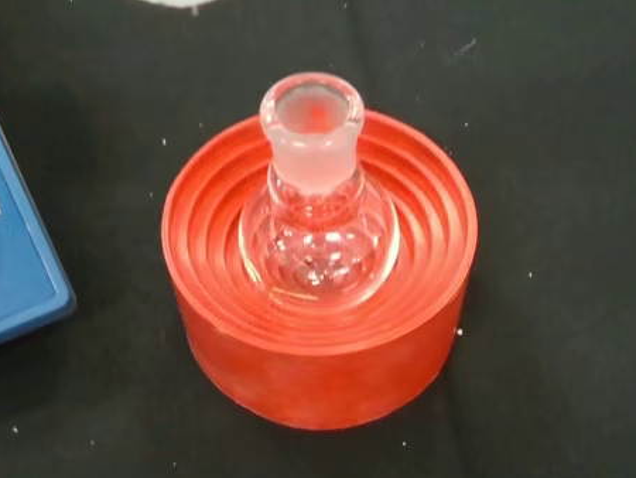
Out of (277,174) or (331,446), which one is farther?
(331,446)

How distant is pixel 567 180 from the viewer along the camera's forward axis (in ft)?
1.074

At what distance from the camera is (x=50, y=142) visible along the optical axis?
0.337 meters

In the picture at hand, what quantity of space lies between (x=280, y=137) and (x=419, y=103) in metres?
0.142

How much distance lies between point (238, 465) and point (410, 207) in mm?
97

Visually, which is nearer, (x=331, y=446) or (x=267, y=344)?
(x=267, y=344)

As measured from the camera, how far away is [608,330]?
29.1 centimetres

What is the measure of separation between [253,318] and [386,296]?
4.0 centimetres

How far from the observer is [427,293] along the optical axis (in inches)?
9.83

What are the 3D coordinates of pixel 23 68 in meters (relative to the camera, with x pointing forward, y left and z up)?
(0.359, 0.118, 0.069)

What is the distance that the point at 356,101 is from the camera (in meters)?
0.224

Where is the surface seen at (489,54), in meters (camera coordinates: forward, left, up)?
(0.365, -0.073, 0.078)

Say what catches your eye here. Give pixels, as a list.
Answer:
- small clear round-bottom flask (318, 212)
- red ribbed ring stand (321, 389)

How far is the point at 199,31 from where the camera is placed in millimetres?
372

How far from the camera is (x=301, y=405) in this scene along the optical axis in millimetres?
258

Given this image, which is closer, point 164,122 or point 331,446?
point 331,446

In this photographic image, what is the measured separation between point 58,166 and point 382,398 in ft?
0.508

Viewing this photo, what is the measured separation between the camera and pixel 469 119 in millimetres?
345
